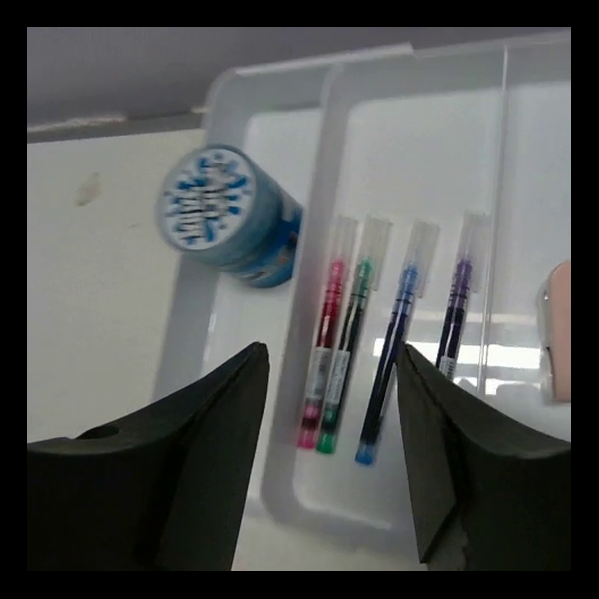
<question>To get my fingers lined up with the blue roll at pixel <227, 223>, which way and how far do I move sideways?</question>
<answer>Left by 58 millimeters</answer>
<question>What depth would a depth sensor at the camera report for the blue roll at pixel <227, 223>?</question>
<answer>229 millimeters</answer>
